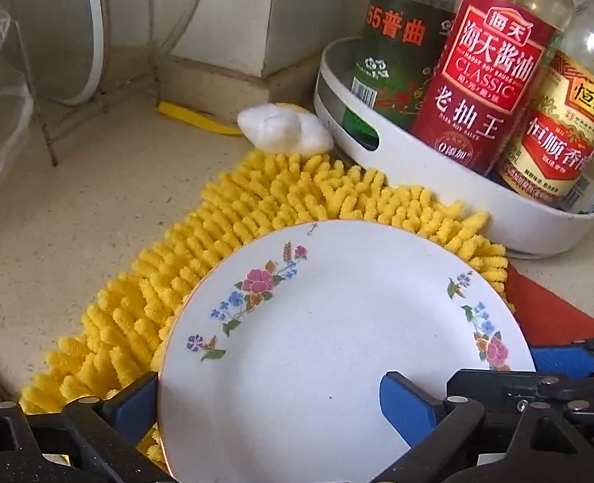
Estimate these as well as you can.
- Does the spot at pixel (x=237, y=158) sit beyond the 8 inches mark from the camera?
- yes
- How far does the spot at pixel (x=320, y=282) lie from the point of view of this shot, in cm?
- 17.1 centimetres
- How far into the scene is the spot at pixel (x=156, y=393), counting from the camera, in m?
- 0.121 metres
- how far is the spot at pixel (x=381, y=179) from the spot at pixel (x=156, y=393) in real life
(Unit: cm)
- 19.4 centimetres
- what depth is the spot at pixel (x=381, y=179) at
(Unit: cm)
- 25.1 centimetres
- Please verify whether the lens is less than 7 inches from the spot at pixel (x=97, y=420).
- yes
